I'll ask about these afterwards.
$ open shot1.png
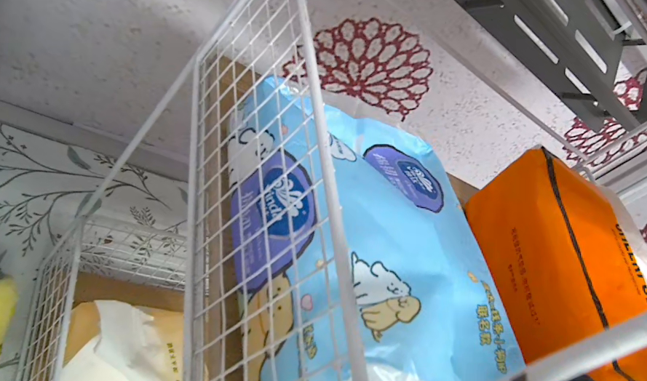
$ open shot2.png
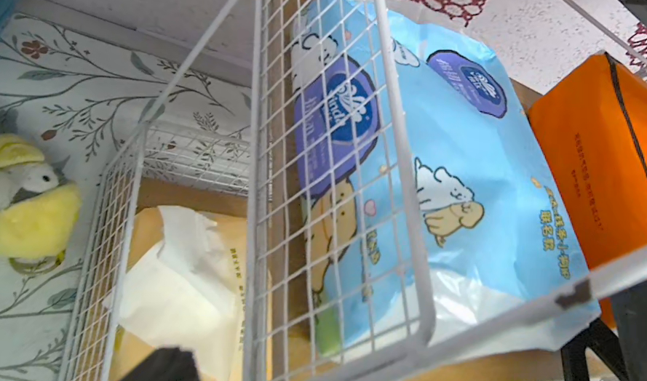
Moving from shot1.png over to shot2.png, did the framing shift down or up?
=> Down.
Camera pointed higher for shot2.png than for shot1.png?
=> No.
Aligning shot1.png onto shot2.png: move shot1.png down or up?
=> Up.
